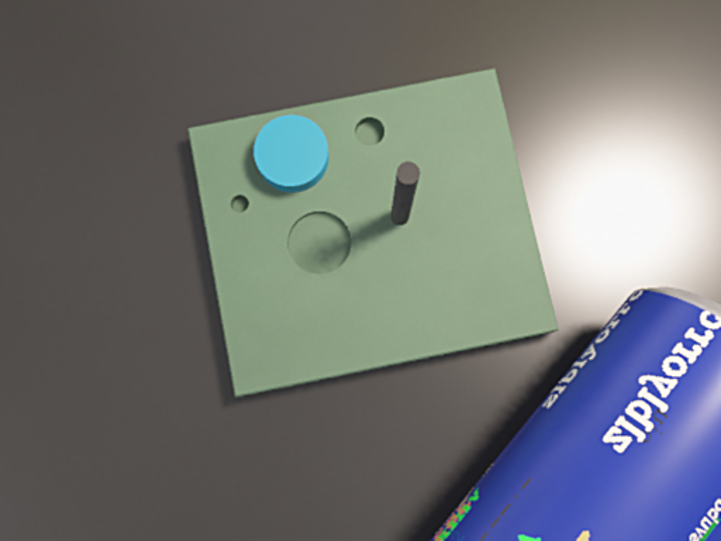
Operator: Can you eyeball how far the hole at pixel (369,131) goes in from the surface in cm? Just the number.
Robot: 0.5
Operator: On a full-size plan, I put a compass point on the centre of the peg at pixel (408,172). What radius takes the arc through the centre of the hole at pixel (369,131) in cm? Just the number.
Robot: 3.2
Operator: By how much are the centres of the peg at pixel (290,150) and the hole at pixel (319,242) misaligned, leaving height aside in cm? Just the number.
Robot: 3.1
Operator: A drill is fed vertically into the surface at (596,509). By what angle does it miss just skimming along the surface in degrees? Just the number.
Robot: 71
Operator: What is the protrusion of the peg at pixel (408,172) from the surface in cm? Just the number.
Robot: 5.3
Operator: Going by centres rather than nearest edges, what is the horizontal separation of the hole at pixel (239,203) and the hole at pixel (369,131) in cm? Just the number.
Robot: 5.2
